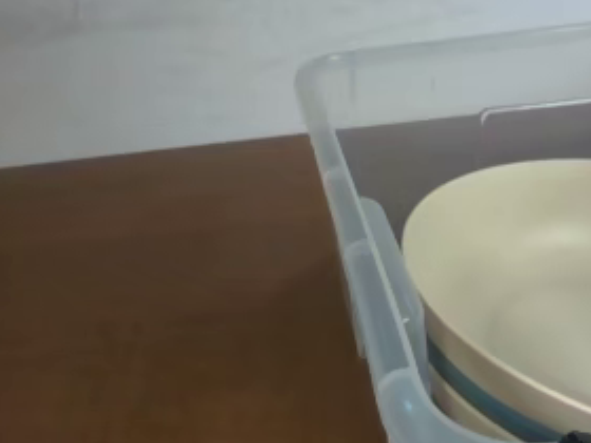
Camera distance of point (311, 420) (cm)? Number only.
32.5

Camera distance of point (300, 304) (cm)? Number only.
40.4

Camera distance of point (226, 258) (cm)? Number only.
45.4

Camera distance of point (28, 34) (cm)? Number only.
56.4

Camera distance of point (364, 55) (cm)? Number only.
35.8

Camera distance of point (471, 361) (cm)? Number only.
24.5

